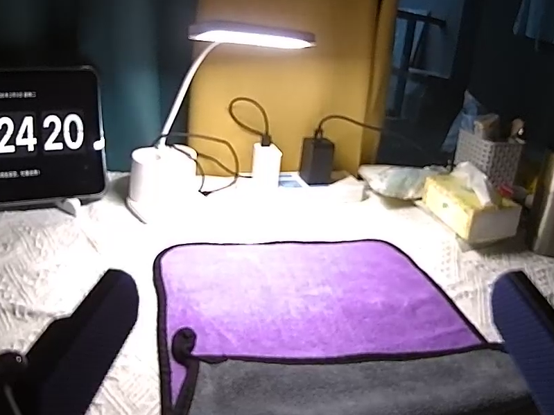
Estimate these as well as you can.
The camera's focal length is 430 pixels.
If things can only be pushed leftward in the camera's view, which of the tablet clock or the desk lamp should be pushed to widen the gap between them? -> the tablet clock
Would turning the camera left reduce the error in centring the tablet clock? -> yes
